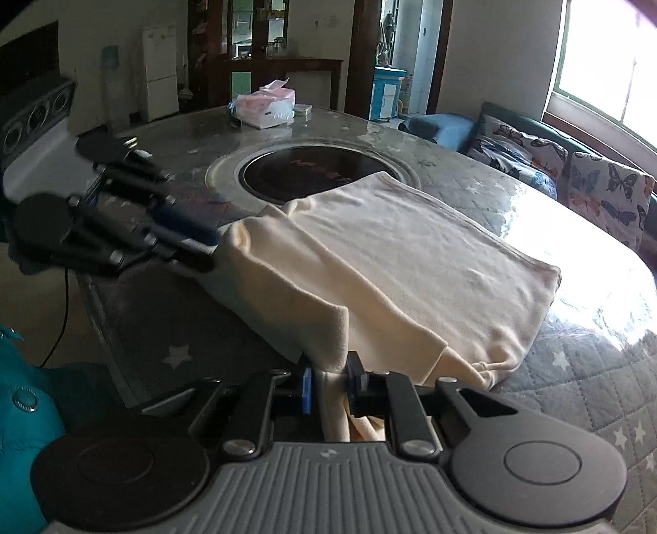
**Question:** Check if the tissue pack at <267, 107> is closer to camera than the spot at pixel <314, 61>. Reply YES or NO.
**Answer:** YES

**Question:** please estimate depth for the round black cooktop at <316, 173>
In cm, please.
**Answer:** approximately 43.1 cm

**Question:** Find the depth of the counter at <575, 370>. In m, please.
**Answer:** approximately 0.200 m

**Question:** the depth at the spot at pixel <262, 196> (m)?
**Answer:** approximately 0.370 m

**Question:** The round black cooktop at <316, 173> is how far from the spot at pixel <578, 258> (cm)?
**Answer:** approximately 41.4 cm

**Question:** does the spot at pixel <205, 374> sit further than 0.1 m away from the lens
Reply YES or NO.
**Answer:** YES

